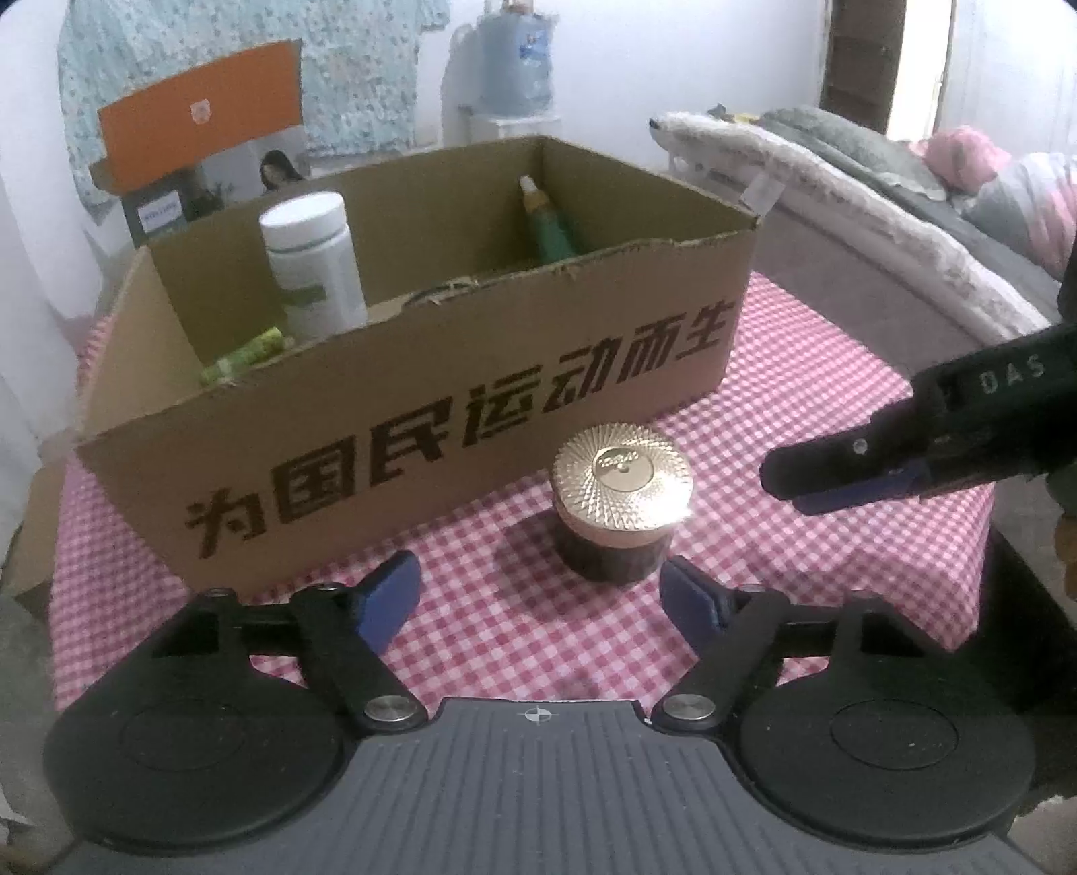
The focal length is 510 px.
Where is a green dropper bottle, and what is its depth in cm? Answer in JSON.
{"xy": [545, 225], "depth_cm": 34.3}
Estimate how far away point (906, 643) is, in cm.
6.6
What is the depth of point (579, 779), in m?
0.05
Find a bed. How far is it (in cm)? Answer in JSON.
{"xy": [875, 201], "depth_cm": 46.1}
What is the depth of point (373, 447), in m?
0.18
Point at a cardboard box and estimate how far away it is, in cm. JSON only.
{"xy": [431, 403], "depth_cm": 18.0}
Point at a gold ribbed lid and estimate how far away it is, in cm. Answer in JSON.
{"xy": [620, 505], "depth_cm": 18.3}
